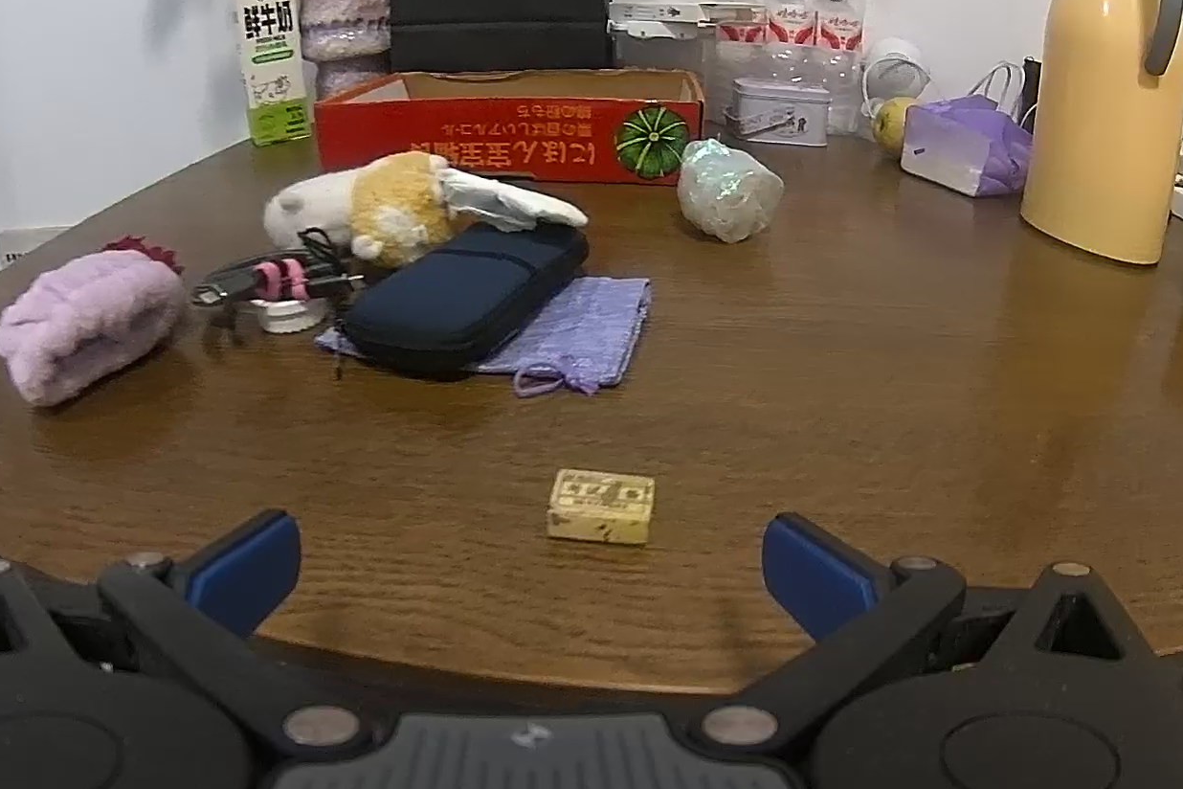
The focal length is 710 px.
Q: How long would a straight line from the small cream eraser block at (x=598, y=507) to the lilac pouch at (x=99, y=312) be?
A: 23.6 centimetres.
Q: Wider than 1 centimetre? I mean the small cream eraser block at (x=598, y=507).
A: Yes.
